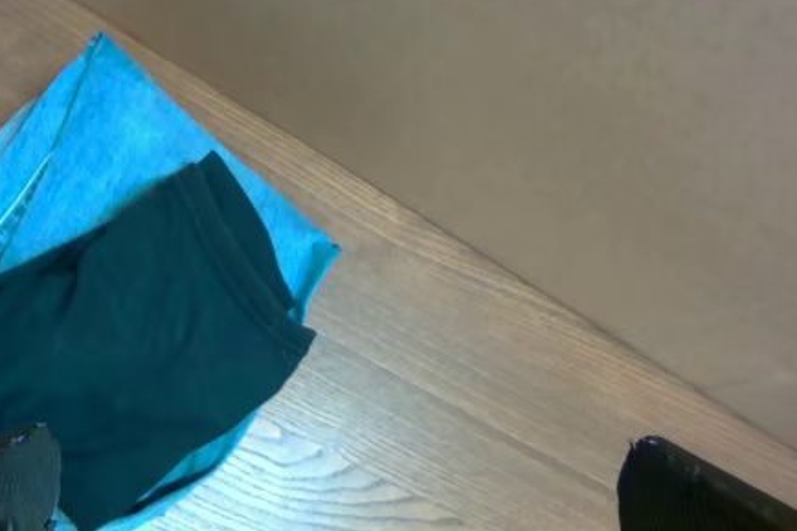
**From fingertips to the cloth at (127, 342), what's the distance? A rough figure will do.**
10 in.

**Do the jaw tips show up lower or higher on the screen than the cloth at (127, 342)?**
Lower.

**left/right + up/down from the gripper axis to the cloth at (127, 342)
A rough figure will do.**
Left by 5 in, down by 5 in.

